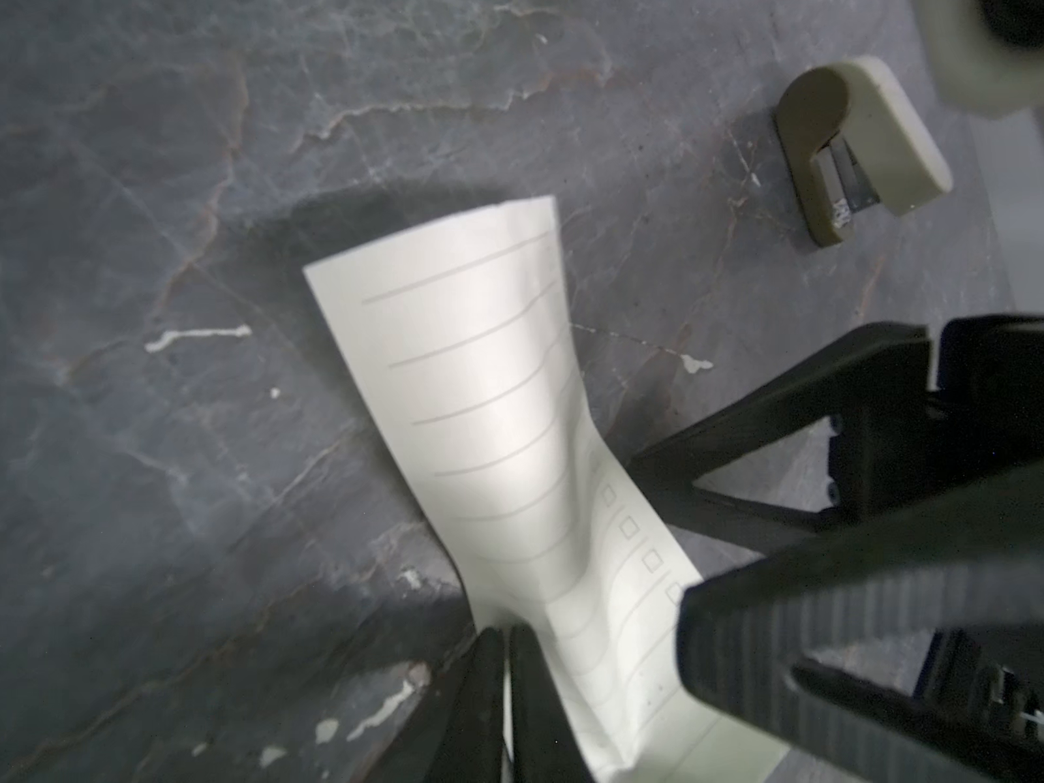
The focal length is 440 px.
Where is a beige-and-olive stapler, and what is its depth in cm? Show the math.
Location: (858, 149)
Edge pixels: (818, 66), (881, 204)
Apparent size = √((881 − 818)² + (204 − 66)²) = 152 px
True size ≈ 5.6 cm
Depth = focal length × true size / apparent size = 440 × 5.6 / 152 = 16.2 cm
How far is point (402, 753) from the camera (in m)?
0.087
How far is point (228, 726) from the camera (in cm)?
7.3
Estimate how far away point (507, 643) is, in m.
0.089
